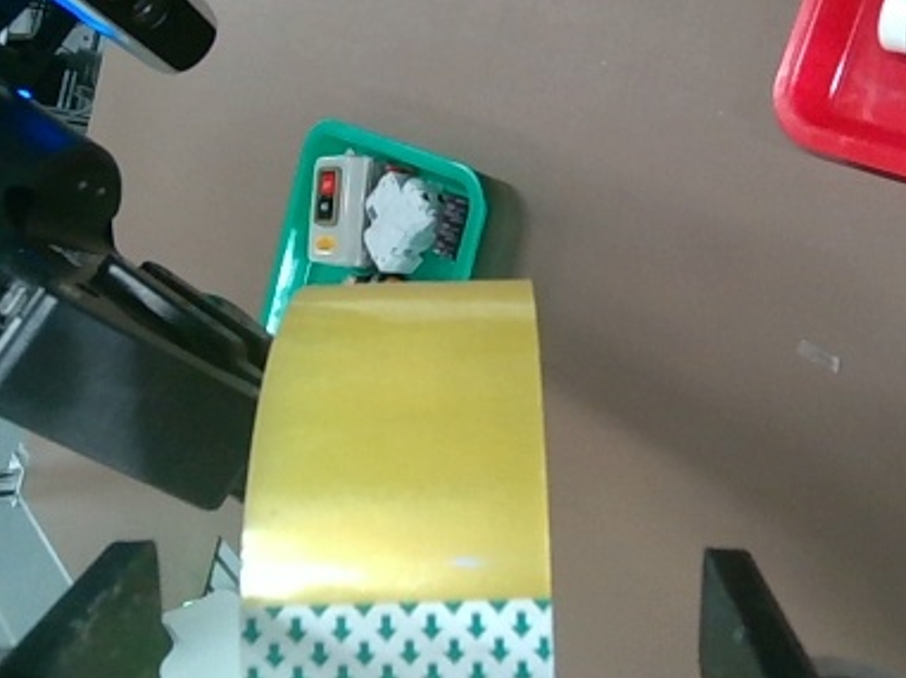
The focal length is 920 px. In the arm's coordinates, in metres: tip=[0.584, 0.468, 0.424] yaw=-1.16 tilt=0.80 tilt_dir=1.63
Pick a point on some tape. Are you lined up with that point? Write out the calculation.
Tape: pixel (400, 467)
Where the gripper would land if lowered straight down: (495, 554)
Offset right in the picture ≈ -0.018 m
Offset up in the picture ≈ 0.016 m
Picture right, in the arm's axes = (cos(yaw), sin(yaw)) = (cos(-1.16), sin(-1.16)) = (0.399, -0.917)
Picture up, in the arm's axes = (-sin(yaw), cos(yaw)) = (0.917, 0.399)
Move = offset right × picture right + offset up × picture up = -0.018 × (0.399, -0.917) + 0.016 × (0.917, 0.399) = (0.007, 0.023) m
Goal = tip + move = (0.584, 0.468) + (0.007, 0.023) = (0.591, 0.491) m
Distance to move = √(0.007² + 0.023²) = 0.024 m
Lined up (within 0.02 m)? 0.024 ≥ 0.02, so no
